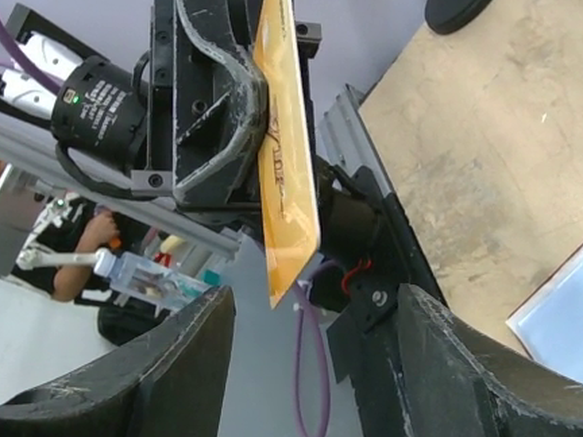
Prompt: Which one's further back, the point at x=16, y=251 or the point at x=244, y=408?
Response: point at x=16, y=251

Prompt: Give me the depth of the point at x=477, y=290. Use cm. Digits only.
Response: 37.5

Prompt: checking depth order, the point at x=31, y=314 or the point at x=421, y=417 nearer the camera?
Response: point at x=421, y=417

